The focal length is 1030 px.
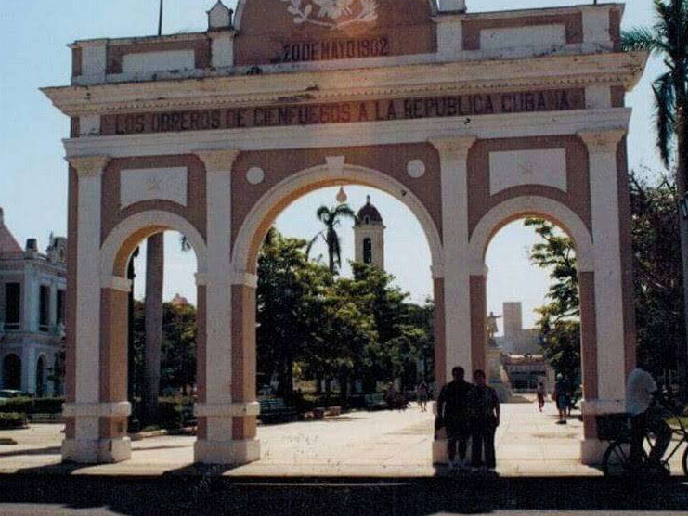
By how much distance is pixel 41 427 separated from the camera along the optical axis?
3454cm

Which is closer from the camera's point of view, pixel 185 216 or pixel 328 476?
pixel 328 476

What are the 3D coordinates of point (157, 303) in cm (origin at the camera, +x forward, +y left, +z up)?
(2889, 527, -127)

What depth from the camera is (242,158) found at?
706 inches

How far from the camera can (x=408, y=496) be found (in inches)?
524

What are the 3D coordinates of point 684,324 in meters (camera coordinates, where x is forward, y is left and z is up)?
(30.00, -9.82, -1.91)

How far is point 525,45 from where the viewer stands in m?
17.4

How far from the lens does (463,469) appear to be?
15159 mm

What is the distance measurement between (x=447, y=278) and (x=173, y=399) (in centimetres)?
1828

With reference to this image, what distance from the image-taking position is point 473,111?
57.0 feet

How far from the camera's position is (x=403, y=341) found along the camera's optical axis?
65.0 m

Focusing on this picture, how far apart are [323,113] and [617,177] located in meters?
5.04

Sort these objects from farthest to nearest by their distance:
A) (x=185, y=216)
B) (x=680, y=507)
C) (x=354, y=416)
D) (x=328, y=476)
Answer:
(x=354, y=416)
(x=185, y=216)
(x=328, y=476)
(x=680, y=507)

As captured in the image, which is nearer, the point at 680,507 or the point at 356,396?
the point at 680,507

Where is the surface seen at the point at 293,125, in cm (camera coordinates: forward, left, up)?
(1778, 87, 229)

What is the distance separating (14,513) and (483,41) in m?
10.8

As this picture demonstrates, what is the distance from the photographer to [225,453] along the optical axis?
677 inches

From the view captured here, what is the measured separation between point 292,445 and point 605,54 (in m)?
10.8

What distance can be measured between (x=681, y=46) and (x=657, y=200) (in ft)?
20.8

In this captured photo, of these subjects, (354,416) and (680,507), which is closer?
(680,507)

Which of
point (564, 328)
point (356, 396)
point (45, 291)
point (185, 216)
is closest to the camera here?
point (185, 216)

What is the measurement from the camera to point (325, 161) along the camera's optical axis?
1772 centimetres

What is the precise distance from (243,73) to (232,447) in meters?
6.38
